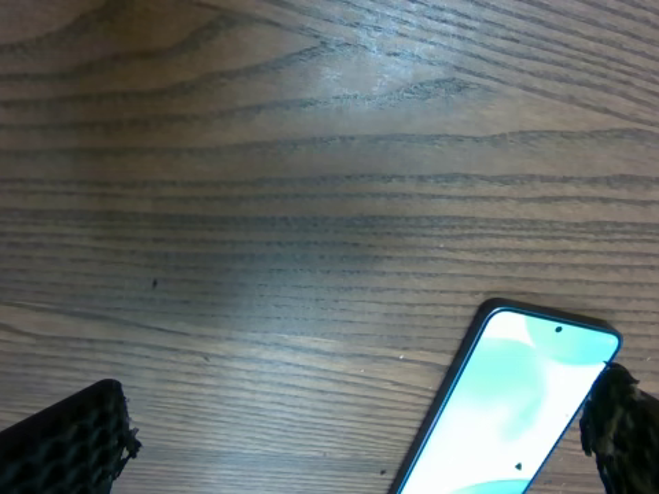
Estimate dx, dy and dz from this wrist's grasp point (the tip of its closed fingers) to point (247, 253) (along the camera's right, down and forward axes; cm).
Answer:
(-3.5, -3.2, 8.6)

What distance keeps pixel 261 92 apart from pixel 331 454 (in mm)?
181

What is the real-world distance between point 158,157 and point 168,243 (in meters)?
0.034

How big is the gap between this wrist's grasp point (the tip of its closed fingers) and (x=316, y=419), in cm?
13.6

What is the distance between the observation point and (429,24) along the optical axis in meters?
0.153

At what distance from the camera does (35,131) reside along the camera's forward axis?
0.508 ft

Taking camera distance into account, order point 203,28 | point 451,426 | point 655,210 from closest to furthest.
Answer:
1. point 203,28
2. point 655,210
3. point 451,426

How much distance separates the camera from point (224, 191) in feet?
0.557

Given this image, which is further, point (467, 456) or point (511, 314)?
point (467, 456)

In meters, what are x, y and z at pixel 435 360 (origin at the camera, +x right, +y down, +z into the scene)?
(0.051, 0.055, 0.213)

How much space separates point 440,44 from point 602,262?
0.411ft

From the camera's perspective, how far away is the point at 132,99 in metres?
0.154

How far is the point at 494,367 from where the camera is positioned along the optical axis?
209 millimetres

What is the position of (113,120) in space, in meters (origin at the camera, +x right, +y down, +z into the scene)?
(-0.074, -0.044, 0.156)

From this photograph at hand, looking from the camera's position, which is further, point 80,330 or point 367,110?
point 80,330

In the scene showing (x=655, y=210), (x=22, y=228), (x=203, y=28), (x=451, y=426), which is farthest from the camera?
(x=451, y=426)

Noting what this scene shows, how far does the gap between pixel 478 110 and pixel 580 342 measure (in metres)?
0.123

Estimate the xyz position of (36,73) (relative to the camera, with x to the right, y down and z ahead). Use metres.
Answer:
(-0.096, -0.057, 0.148)

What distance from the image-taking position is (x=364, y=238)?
0.184 metres

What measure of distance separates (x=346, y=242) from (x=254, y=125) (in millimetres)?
58

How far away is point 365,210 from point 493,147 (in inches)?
2.20

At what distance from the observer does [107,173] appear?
16.3cm

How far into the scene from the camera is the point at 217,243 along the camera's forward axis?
0.178 m

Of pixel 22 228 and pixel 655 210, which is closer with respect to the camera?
pixel 22 228

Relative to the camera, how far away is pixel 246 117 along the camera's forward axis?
0.160 metres

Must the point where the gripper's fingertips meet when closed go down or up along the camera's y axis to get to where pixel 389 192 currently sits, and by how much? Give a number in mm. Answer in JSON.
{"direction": "up", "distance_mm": 56}

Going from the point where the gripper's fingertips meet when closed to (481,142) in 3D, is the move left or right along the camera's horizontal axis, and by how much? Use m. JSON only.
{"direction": "right", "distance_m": 0.057}
